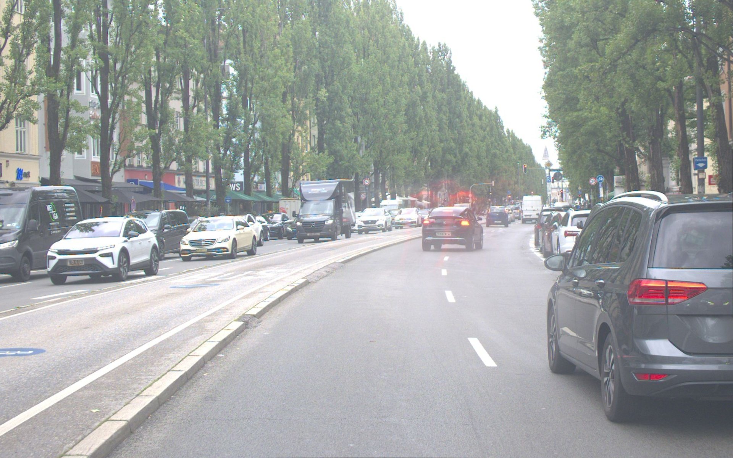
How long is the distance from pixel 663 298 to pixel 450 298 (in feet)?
45.9

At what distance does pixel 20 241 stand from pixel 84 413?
26732 mm

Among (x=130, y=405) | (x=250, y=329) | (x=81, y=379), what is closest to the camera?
(x=130, y=405)

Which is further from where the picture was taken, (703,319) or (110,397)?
(110,397)

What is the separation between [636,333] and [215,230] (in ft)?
125

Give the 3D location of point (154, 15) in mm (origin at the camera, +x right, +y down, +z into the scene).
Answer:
(-10424, -10362, 65133)

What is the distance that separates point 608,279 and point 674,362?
0.68 metres

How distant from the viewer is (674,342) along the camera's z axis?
27.3 feet

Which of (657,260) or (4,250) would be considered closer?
(657,260)

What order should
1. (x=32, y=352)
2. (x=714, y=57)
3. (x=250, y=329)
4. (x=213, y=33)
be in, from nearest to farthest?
1. (x=32, y=352)
2. (x=250, y=329)
3. (x=714, y=57)
4. (x=213, y=33)

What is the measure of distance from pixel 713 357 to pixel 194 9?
66.9 m

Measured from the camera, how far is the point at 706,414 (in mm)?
8962

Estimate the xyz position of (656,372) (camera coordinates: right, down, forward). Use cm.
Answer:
(186, 93, 832)

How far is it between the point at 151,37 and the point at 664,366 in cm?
6709

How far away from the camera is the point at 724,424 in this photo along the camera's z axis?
30.1 ft

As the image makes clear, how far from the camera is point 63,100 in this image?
59.3 m

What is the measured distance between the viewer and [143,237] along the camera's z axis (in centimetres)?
3342

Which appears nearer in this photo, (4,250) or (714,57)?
(4,250)

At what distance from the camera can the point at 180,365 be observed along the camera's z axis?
1204 centimetres

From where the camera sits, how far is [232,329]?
51.3 feet

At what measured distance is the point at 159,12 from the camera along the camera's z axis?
72.1 meters

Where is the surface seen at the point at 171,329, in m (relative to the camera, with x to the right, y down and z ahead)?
(-2.33, 1.26, 15.77)

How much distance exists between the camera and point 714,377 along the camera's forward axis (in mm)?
8151
